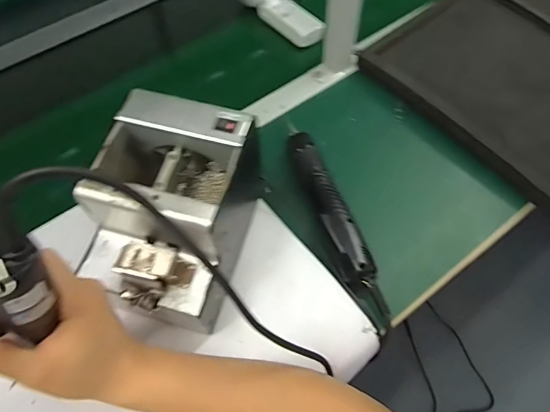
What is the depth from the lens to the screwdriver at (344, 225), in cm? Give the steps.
Opposite edges: (291, 124), (388, 326)
Physical size across the view ~ 25.3 cm
Size in the image = sqrt((388 - 291)**2 + (326 - 124)**2) = 224 px
Focal length ~ 420 px
Distance = focal length * physical size / size in the image = 420 * 25.3 / 224 = 47.4 cm
